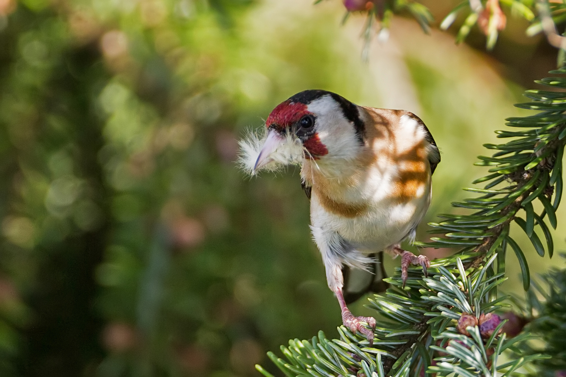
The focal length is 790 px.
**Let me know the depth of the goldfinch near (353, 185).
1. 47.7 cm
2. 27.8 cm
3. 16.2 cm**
2

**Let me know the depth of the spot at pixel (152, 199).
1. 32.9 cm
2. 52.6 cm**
1

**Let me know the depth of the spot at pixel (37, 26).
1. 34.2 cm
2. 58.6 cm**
1

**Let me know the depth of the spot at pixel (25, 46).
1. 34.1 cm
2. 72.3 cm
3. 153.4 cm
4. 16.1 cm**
1

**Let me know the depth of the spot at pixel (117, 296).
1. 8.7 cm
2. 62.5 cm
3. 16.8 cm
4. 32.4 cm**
4

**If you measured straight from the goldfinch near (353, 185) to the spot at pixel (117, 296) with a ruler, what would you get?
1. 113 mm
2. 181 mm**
1

